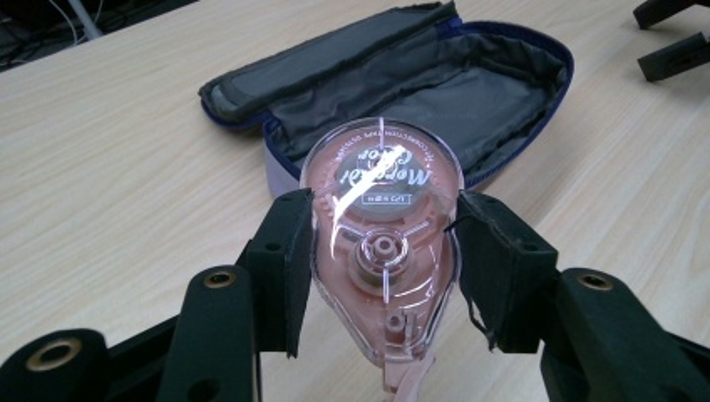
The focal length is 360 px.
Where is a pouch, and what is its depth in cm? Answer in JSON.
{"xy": [469, 79], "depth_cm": 29.5}
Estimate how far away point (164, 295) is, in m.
0.199
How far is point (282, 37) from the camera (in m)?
0.383
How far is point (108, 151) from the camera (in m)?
0.278
